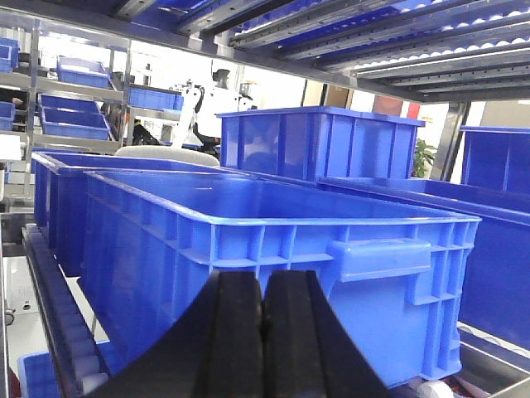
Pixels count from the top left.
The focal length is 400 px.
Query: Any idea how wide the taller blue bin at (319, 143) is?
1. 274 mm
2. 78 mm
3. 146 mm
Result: 3. 146 mm
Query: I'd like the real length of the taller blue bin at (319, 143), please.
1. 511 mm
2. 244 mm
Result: 1. 511 mm
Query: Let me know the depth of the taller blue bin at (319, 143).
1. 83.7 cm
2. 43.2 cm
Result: 1. 83.7 cm
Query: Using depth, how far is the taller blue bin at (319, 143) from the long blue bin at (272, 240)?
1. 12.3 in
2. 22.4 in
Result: 2. 22.4 in
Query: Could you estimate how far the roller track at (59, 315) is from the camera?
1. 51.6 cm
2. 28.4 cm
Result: 1. 51.6 cm
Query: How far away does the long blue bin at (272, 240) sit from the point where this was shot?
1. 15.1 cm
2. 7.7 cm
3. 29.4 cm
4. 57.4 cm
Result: 3. 29.4 cm
